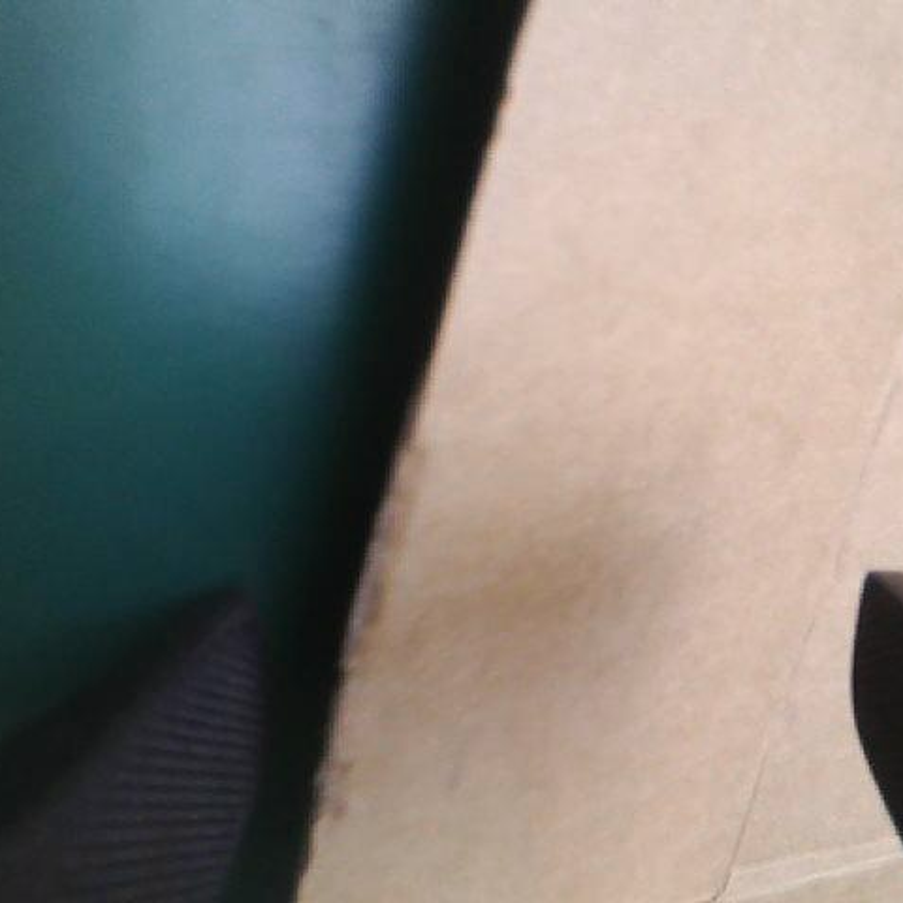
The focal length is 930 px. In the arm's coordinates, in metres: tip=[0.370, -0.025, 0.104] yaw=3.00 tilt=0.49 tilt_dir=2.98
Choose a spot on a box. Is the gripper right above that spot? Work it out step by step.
Box: at (710, 375)
Where the gripper would land: (520, 603)
Offset right in the image ≈ 0.034 m
Offset up in the image ≈ 0.026 m
Image right, in the arm's axes = (cos(yaw), sin(yaw)) = (cos(3.00), sin(3.00)) = (-0.990, 0.141)
Image up, in the arm's axes = (-sin(yaw), cos(yaw)) = (-0.141, -0.990)
Move = offset right · image right + offset up · image up = 0.034 · (-0.990, 0.141) + 0.026 · (-0.141, -0.990) = (-0.037, -0.021) m
Goal = tip + move = (0.370, -0.025) + (-0.037, -0.021) = (0.333, -0.046) m
Length of the move = √((-0.037)² + (-0.021)²) = 0.043 m
Lined up (within 0.02 m)? 0.043 ≥ 0.02, so no
